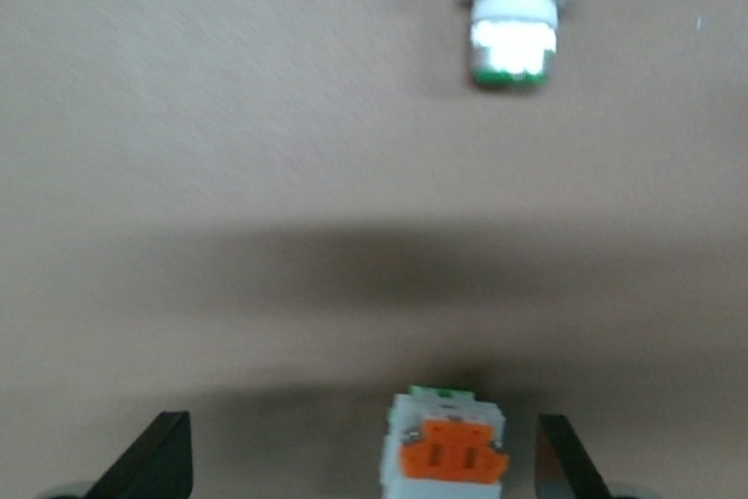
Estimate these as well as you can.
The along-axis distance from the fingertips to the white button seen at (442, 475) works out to twenty-three millimetres.
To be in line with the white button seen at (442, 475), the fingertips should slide twenty-three millimetres to the right.
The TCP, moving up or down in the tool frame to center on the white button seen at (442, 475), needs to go twenty-seven millimetres down.
